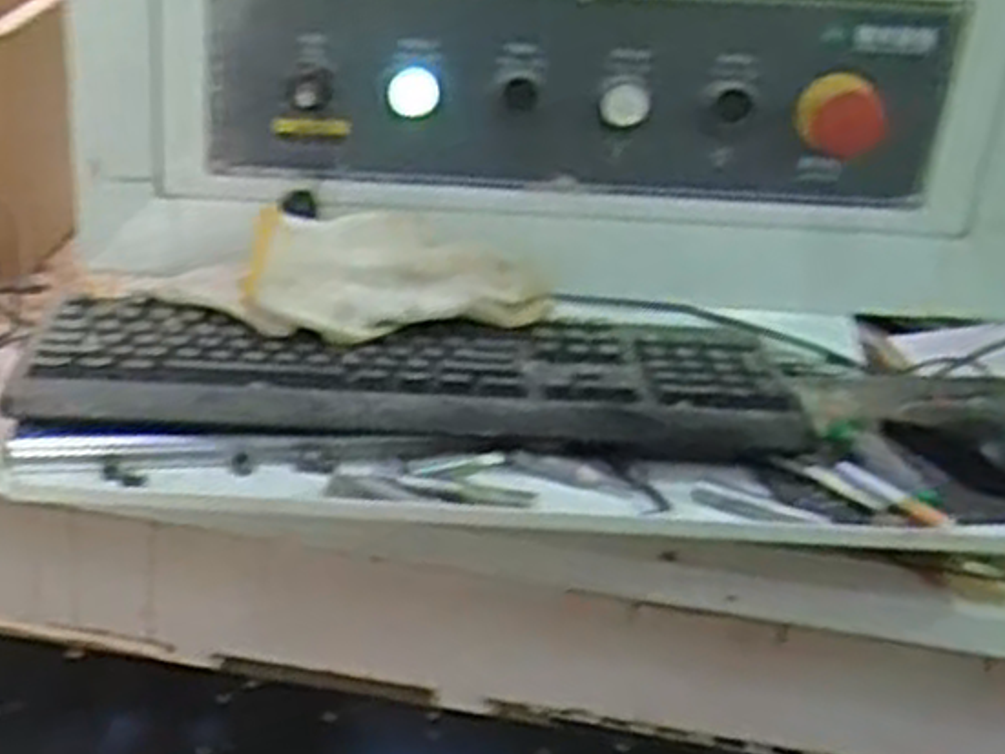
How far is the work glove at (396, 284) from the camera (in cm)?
86.7
